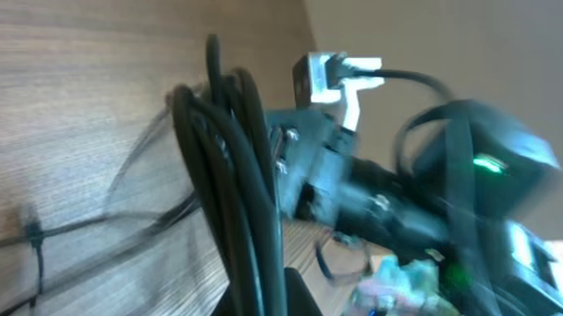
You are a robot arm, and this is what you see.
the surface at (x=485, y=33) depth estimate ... 0.810 m
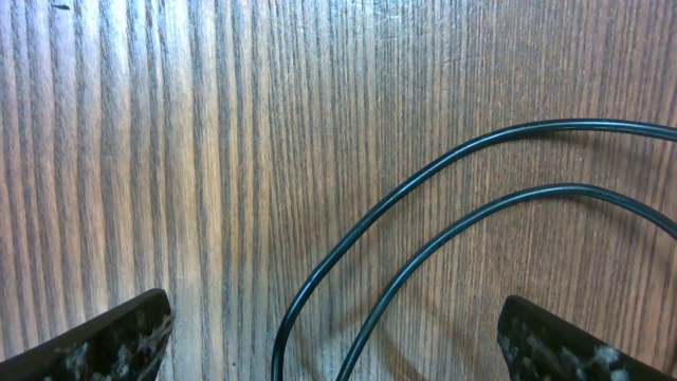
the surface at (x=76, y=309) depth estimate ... 0.118 m
